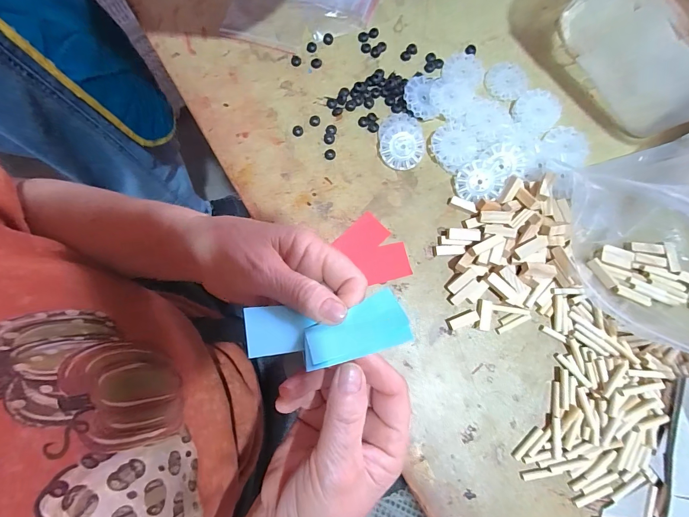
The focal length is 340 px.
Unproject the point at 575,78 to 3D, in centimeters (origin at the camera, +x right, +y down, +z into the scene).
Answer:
(22.9, -17.8, 33.6)

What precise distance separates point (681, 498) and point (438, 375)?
0.193 m

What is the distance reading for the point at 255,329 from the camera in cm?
19.9

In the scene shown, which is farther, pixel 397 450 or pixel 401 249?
pixel 401 249

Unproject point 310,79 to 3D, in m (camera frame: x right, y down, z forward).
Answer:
(-0.033, -0.175, 0.331)

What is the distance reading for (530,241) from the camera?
10.78 inches

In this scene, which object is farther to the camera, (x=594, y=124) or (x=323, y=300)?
(x=594, y=124)

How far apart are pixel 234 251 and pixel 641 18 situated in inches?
16.67

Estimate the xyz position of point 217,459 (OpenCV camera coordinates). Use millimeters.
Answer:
(-109, 172, 291)

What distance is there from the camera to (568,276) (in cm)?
27.5

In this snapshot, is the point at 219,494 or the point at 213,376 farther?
the point at 213,376

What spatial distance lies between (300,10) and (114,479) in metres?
0.420

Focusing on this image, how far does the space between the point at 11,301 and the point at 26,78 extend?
10.14 inches

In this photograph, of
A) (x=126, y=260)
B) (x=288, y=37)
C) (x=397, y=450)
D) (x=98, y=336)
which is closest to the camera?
(x=397, y=450)

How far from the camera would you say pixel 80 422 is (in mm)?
208

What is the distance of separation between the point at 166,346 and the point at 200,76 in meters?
0.250

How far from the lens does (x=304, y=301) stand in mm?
202

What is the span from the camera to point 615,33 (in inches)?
12.98

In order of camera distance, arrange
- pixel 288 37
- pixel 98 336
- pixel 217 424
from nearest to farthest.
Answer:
pixel 98 336 → pixel 217 424 → pixel 288 37

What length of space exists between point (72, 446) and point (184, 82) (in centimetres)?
30.2

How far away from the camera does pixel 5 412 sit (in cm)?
17.6

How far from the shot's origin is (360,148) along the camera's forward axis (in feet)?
1.038

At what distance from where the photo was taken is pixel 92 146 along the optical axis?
0.438m
